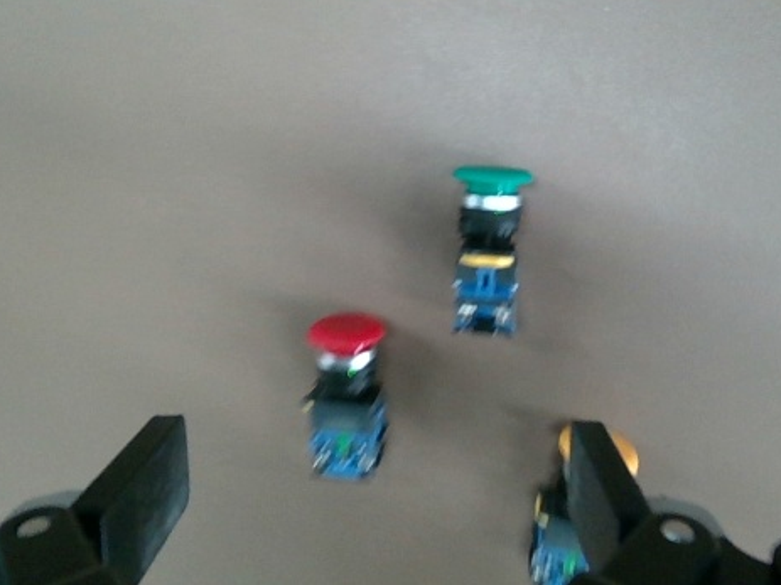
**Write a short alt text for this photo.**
Several push-button switches lie on a plain surface in front of a black robotic gripper.

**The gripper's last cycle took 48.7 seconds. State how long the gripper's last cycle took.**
48.7 seconds

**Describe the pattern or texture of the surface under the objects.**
Plain, smooth greyish-beige

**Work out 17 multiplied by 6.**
102

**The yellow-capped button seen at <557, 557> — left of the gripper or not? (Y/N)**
N

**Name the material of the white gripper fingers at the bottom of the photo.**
The gripper fingers are black, not white; their material isn't certain

